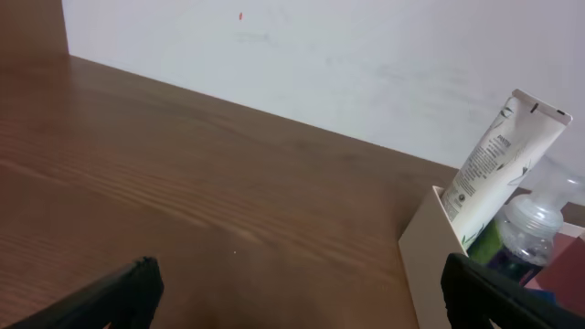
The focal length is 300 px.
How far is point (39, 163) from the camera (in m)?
0.34
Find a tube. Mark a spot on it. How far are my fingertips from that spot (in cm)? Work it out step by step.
Where the fingertips would meet: at (291, 270), depth ≈ 9.5 cm
Tube: at (528, 124), depth ≈ 24.8 cm
Ahead = object depth − fingertip depth = 24.8 − 9.5 = 15.3 cm
Right of the fingertips ≈ 19.9 cm
Down from the fingertips ≈ -6.8 cm
Straight-line distance = √(ahead² + right² + down²) = √(15.3² + 19.9² + (-6.8)²) = 26.0 cm
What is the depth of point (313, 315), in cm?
26.4
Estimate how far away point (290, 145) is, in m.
0.52
